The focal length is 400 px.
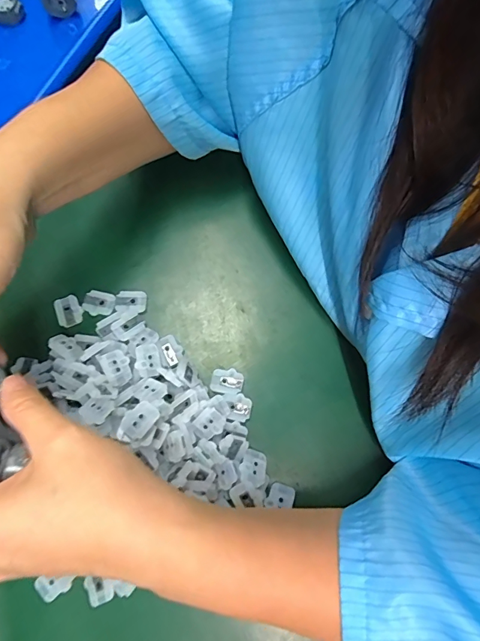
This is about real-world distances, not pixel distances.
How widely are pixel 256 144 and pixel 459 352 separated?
0.557 ft

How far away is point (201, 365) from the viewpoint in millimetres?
281

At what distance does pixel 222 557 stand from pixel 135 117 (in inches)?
9.30

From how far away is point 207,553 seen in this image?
17.8 cm

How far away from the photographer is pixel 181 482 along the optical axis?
242 millimetres

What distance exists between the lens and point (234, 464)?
0.258 metres

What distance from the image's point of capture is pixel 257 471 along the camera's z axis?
0.256 metres

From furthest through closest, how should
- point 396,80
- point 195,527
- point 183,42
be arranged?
1. point 183,42
2. point 195,527
3. point 396,80

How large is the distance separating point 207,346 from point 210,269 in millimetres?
59

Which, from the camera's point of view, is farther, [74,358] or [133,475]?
[74,358]

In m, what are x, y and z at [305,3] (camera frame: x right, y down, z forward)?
(0.034, -0.165, 0.205)

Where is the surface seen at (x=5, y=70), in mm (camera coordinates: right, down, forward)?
(-205, -218, 356)

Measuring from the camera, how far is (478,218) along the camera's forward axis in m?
0.189

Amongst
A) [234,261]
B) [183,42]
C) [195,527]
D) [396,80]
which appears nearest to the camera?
[396,80]

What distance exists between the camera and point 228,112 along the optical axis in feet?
0.880

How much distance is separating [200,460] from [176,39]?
0.256 metres

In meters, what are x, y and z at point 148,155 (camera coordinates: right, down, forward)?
(-0.062, -0.112, 0.275)

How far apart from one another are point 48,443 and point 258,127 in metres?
0.208

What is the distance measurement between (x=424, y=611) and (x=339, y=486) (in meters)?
0.092

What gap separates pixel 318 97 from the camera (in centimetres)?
22.5

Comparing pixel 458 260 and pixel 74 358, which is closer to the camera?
pixel 458 260

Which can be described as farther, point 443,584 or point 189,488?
point 189,488

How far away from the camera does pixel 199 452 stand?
0.824 ft
